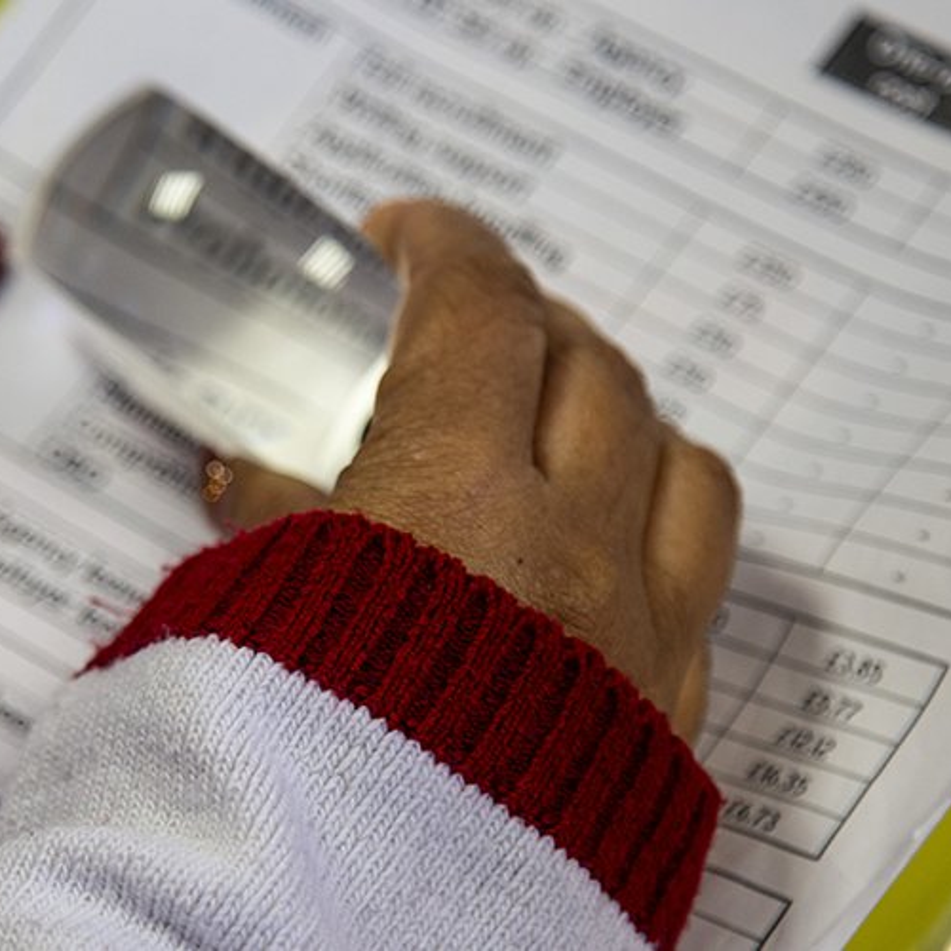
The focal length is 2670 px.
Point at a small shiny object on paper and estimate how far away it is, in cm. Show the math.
Location: (219, 288)
Edge pixels: (78, 139), (360, 440)
Span in pixels = sqrt((360 - 78)^2 + (440 - 139)^2) = 412 px
Physical span ≈ 7.3 cm
Depth = focal length * physical span / span in pixels = 2670 * 7.3 / 412 = 47.3 cm
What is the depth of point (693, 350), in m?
0.48
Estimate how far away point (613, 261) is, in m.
0.49
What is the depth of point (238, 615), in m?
0.41
